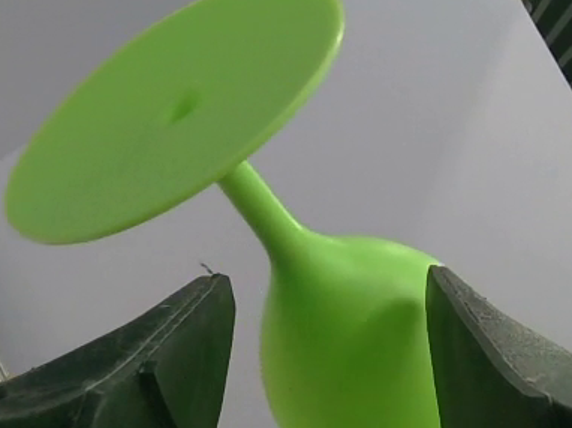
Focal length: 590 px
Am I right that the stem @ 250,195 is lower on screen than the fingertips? No.
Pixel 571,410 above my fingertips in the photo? No.
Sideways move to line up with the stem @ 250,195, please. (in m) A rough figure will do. 0.02m to the left.
